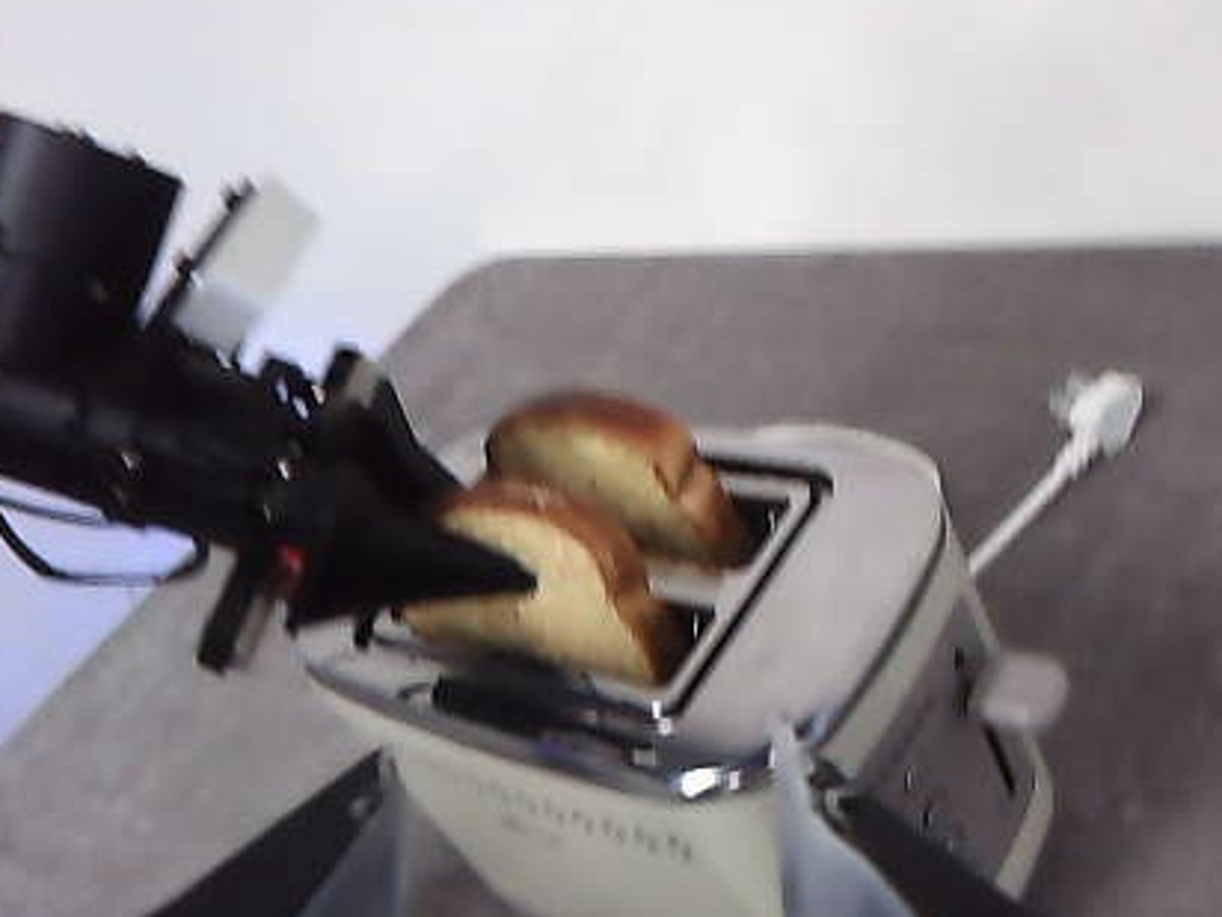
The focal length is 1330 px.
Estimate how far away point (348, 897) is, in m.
0.11
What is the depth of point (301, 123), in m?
1.16
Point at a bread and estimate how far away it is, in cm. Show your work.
Location: (621, 455)
Edges: (511, 410), (745, 527)
Size in the image = √((745 - 511)² + (527 - 410)²) = 262 px
Physical size ≈ 9.8 cm
Distance from the camera = focal length × physical size / size in the image = 1330 × 9.8 / 262 = 49.7 cm
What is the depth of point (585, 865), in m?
0.48
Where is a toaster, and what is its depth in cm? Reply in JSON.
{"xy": [609, 802], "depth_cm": 42.0}
